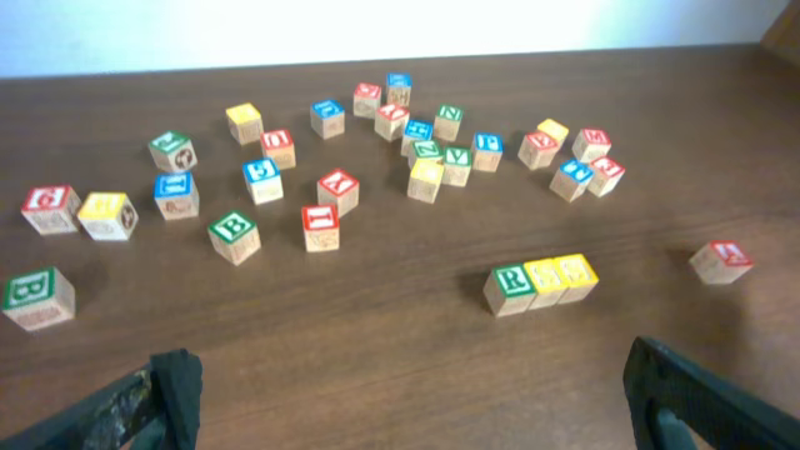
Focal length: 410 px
> Once the picture is given a quarter turn to the left, is the green-edged block at (231, 226) positioned lower or higher than the red-lettered cube at (51, 206)?
Higher
> After rotating the picture half a turn, is the red-lettered cube at (51, 206) on the left or right of the green-edged block at (231, 226)?
Right
